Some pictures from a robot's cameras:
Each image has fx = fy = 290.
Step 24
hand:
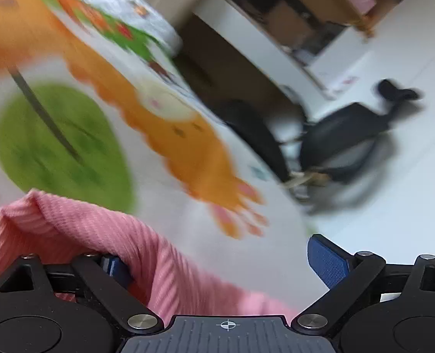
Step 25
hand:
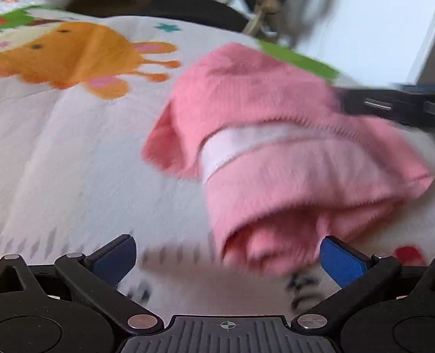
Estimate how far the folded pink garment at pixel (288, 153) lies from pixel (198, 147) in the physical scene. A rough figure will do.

5 centimetres

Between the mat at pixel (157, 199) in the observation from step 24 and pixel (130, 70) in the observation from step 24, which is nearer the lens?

the mat at pixel (157, 199) in the observation from step 24

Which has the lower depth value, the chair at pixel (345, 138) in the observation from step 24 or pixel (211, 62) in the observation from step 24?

the chair at pixel (345, 138) in the observation from step 24

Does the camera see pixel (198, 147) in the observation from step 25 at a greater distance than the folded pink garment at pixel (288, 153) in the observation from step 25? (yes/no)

yes

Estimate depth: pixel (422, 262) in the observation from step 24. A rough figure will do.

8 centimetres

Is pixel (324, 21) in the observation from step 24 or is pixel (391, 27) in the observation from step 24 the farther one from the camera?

pixel (324, 21) in the observation from step 24

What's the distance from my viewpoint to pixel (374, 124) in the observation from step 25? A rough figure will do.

23 centimetres

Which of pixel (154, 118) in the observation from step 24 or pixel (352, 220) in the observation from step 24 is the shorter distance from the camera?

pixel (154, 118) in the observation from step 24

